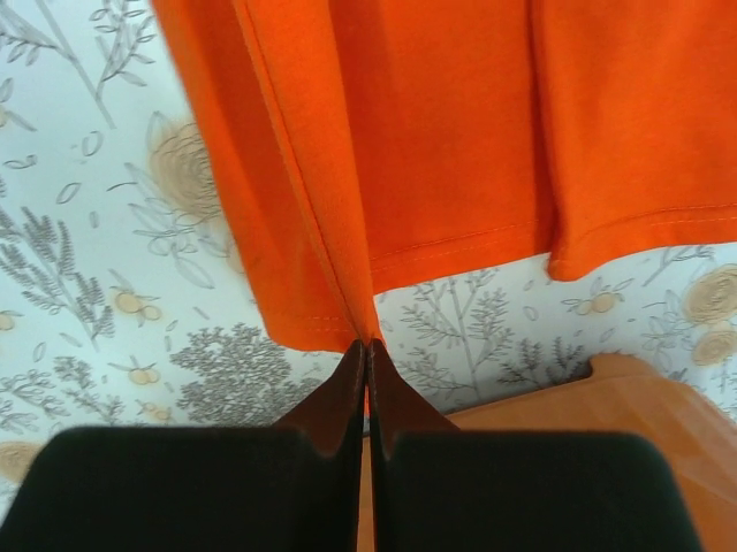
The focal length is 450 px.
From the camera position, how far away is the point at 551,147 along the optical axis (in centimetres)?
17.7

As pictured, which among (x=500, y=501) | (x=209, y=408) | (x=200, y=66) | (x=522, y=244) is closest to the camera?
(x=500, y=501)

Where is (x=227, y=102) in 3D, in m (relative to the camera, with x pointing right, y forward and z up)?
(-0.049, 0.156, 0.062)

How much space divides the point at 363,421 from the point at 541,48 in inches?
5.86

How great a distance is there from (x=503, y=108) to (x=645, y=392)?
159 millimetres

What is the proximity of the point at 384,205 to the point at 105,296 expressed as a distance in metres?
0.135

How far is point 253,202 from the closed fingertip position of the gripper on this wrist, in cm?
7.0

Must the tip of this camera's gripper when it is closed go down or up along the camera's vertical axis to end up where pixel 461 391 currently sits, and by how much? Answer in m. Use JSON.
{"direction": "down", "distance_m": 0.045}

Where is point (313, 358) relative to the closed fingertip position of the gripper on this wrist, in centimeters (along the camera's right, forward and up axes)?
(-2.8, 9.0, -2.2)

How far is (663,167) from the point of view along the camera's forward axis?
19.1 cm

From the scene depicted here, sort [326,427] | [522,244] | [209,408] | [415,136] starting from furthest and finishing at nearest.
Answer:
[209,408], [522,244], [415,136], [326,427]

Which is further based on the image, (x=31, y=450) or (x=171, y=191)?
(x=31, y=450)

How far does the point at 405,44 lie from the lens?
157 mm

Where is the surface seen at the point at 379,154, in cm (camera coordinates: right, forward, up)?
(0.4, 17.8, 5.0)

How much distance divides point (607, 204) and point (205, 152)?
168 millimetres

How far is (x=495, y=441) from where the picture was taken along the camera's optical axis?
33mm

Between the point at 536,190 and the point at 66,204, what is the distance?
19.5 centimetres

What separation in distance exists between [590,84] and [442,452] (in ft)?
0.583

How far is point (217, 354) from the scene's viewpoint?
0.233 meters

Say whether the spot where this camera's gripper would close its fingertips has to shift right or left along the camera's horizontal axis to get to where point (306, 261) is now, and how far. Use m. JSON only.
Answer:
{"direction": "left", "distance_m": 0.023}

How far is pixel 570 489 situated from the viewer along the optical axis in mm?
30

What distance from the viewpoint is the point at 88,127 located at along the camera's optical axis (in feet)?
0.550

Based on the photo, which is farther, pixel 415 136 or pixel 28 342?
pixel 28 342

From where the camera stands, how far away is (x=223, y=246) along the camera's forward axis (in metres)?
0.200

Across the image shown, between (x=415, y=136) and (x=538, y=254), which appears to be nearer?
(x=415, y=136)

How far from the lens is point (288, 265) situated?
18.6 cm

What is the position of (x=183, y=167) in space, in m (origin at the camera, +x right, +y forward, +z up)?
(-0.074, 0.179, 0.045)
